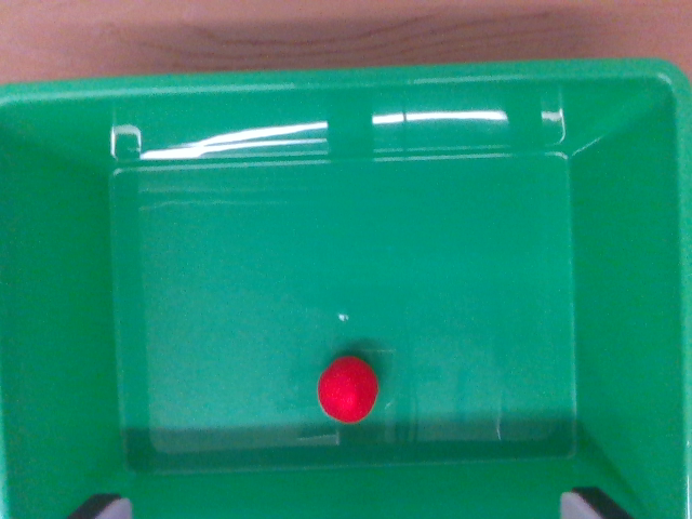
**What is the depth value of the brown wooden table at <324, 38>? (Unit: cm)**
33.0

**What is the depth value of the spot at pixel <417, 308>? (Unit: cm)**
32.8

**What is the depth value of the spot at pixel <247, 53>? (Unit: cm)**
33.0

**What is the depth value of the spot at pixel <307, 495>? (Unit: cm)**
32.0

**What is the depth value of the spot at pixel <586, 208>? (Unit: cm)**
30.9

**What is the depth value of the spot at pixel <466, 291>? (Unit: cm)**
32.7

